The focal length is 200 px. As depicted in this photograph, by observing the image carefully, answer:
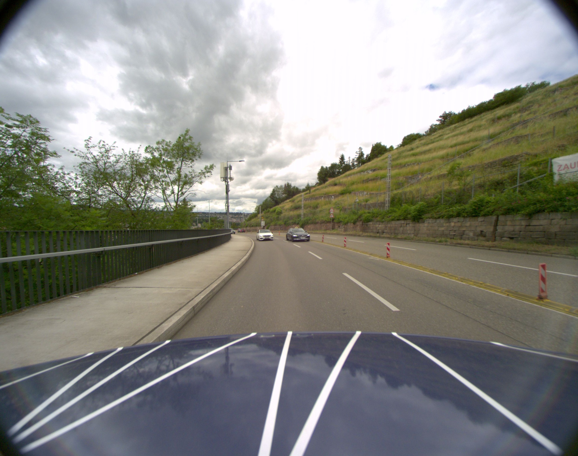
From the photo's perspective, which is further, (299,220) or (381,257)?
(299,220)

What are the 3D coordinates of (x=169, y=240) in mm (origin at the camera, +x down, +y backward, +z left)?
(383, -7853, 4676)

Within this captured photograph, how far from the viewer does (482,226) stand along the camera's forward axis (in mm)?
11580

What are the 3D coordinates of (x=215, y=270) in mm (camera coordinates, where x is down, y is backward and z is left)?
(1457, -7379, 2709)

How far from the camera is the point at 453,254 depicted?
10113 mm

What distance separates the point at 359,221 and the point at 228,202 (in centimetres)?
1692

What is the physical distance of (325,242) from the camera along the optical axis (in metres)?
19.1

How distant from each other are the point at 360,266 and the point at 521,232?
8.60m

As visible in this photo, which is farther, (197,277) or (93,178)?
(93,178)

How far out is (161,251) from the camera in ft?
24.0

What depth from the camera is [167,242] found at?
7725 millimetres

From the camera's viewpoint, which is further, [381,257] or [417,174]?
[417,174]

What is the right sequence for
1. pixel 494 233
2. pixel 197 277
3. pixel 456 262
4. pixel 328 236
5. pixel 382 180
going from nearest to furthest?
1. pixel 197 277
2. pixel 456 262
3. pixel 494 233
4. pixel 328 236
5. pixel 382 180

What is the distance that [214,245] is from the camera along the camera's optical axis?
1415 centimetres

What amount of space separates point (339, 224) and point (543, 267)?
25.3 metres

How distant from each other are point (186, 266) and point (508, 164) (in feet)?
72.4

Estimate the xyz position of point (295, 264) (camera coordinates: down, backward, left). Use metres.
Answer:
(1.51, -8.84, -0.24)

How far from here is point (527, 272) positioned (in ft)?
21.0

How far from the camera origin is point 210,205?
61.6 metres

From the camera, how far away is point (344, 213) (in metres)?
32.1

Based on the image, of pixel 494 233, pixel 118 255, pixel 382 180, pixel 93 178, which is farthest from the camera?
pixel 382 180

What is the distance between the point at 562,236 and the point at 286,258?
1163 cm

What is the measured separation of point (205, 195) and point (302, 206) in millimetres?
47016
